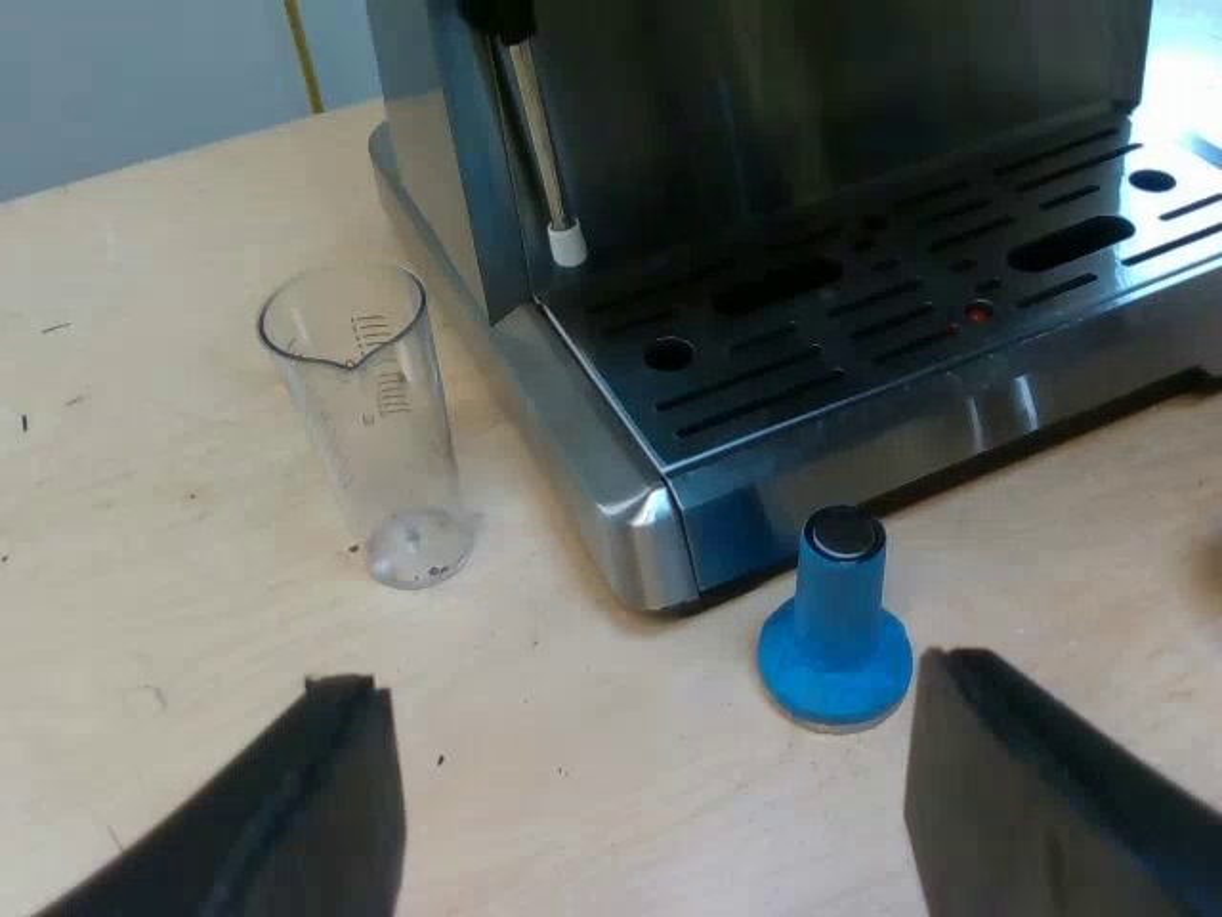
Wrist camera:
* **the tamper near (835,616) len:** 72 millimeters
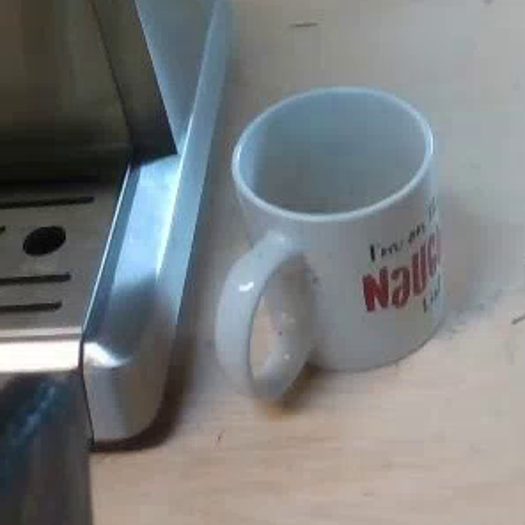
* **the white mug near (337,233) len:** 121 millimeters
